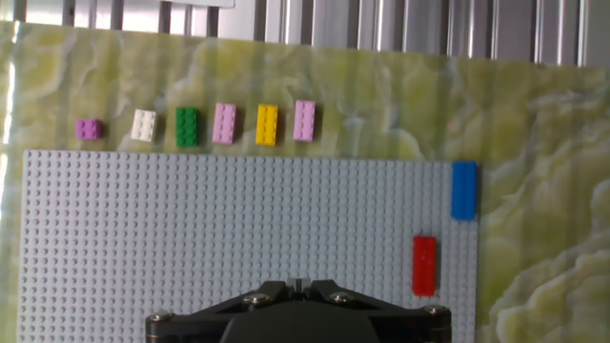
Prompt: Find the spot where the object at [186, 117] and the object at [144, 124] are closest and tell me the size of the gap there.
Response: 1.7cm

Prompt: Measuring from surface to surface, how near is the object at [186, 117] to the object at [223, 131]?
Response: 1.2cm

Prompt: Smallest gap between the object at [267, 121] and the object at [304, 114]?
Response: 1.4cm

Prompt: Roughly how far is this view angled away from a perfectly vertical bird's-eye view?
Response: 2 deg

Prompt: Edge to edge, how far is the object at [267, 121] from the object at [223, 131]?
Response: 1.7cm

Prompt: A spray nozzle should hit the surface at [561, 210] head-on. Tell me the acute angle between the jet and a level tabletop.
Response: 90 deg

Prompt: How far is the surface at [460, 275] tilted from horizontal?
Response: 1 deg

